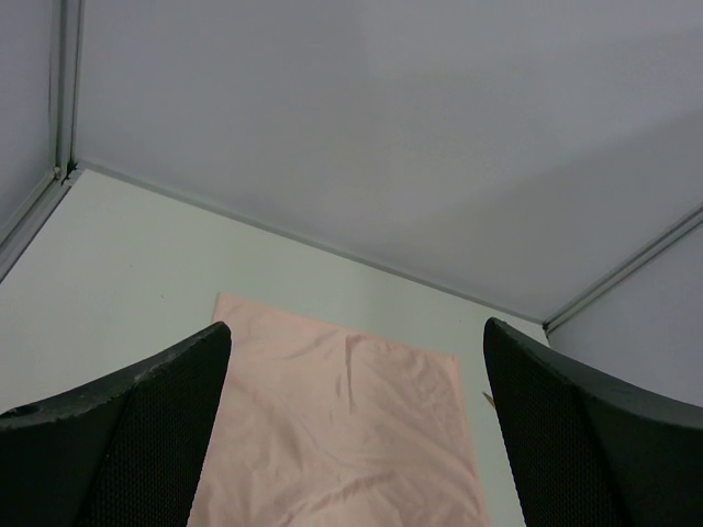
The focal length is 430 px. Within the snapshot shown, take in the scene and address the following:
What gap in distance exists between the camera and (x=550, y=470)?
3.79 inches

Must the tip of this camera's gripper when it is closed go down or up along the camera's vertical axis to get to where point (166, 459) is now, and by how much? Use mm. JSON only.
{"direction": "down", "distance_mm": 26}

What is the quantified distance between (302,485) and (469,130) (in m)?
0.64

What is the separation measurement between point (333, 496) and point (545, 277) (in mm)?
739

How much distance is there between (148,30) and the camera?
62.6 cm

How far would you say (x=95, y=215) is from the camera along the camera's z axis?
71.1 centimetres

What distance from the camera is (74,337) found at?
572 mm

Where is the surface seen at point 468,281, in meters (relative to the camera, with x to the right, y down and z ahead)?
(0.271, 0.038, 1.059)

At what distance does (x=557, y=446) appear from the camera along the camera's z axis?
9.3cm

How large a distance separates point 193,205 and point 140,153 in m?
0.13

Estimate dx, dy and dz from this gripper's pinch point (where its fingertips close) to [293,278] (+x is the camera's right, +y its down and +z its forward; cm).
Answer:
(-12.2, 0.5, 68.3)

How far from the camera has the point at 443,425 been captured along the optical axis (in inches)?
30.29

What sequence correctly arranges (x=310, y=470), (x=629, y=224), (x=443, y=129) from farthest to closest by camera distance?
(x=629, y=224), (x=443, y=129), (x=310, y=470)

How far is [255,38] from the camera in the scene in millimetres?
642

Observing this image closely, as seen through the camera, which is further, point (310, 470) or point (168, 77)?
point (168, 77)

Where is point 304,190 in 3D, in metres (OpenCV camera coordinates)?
(-0.104, -0.149, 0.847)

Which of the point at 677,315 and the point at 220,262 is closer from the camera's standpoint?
the point at 220,262

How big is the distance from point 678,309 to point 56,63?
122.7 cm

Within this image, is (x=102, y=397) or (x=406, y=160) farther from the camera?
(x=406, y=160)

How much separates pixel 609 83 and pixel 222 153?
0.68 m

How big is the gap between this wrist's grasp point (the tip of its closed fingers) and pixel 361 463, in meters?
0.57

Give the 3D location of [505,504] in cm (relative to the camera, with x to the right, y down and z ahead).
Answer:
(25.0, 40.3, 72.3)

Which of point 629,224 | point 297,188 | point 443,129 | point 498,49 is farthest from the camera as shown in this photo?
point 629,224

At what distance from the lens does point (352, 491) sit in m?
0.61

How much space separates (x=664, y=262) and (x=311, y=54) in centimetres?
88.1

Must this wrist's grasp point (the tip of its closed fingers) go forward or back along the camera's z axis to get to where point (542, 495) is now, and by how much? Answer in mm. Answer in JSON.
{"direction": "back", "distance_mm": 48}

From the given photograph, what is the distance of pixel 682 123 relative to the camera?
0.77m
